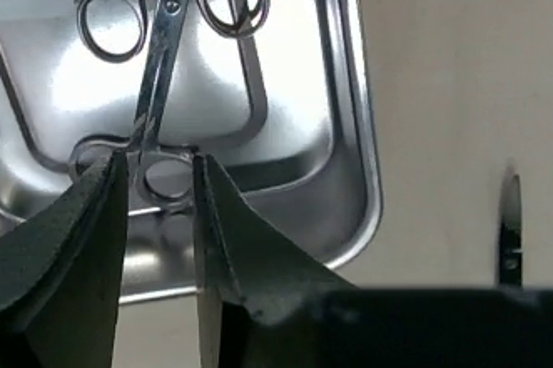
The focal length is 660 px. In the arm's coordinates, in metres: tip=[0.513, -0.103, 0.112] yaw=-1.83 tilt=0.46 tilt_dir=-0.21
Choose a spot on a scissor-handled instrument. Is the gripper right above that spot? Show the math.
Scissor-handled instrument: pixel (144, 149)
Going straight down, the gripper lands at: (179, 36)
Error right in the picture ≈ -0.013 m
Error up in the picture ≈ -0.047 m
Picture right, in the arm's axes = (cos(yaw), sin(yaw)) = (cos(-1.83), sin(-1.83)) = (-0.256, -0.967)
Picture up, in the arm's axes = (-sin(yaw), cos(yaw)) = (0.967, -0.256)
Move = error right · picture right + error up · picture up = -0.013 · (-0.256, -0.967) + (-0.047) · (0.967, -0.256) = (-0.042, 0.025) m
Target = tip + move = (0.513, -0.103) + (-0.042, 0.025) = (0.471, -0.078) m
Length of the move = √((-0.042)² + 0.025²) = 0.049 m
Lined up (within 0.02 m)? 0.049 ≥ 0.02, so no
